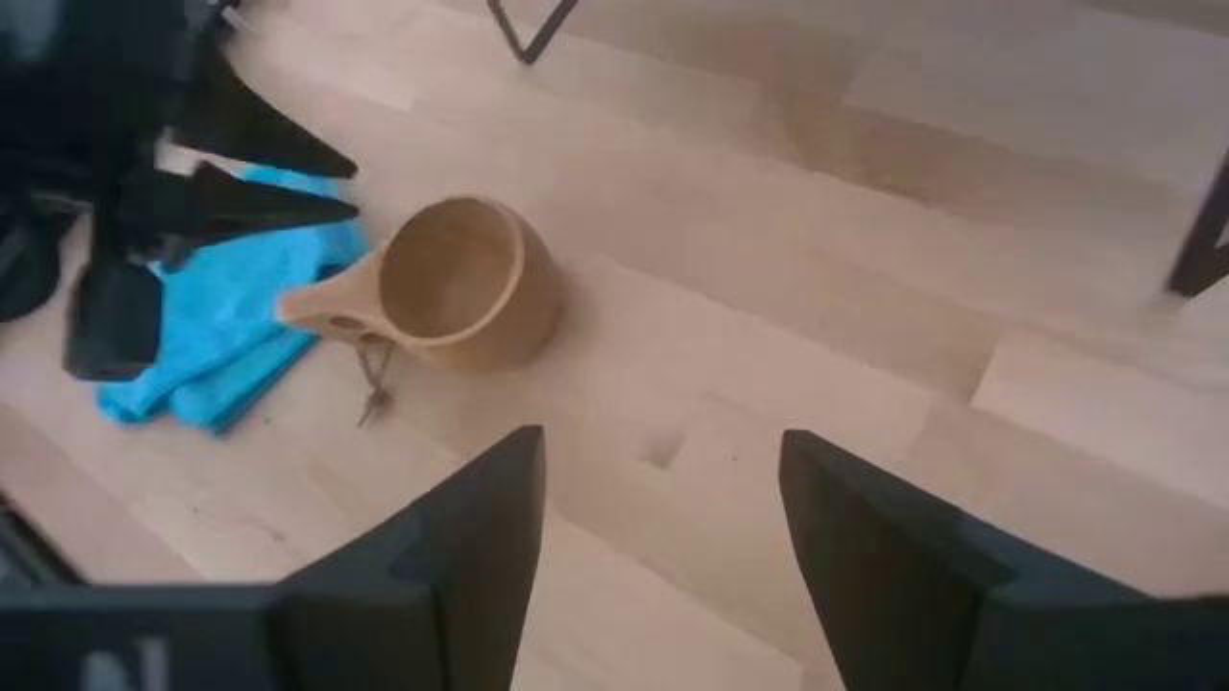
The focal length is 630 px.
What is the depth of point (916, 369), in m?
0.30
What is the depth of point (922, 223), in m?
0.33
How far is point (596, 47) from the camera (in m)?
0.43
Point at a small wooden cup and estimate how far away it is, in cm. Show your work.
Location: (454, 294)
Endpoints: (409, 349), (446, 200)
Size in the image = √((446 - 409)² + (349 - 200)²) = 154 px
Real size ≈ 8.5 cm
Distance from the camera = focal length × real size / size in the image = 630 × 8.5 / 154 = 34.8 cm
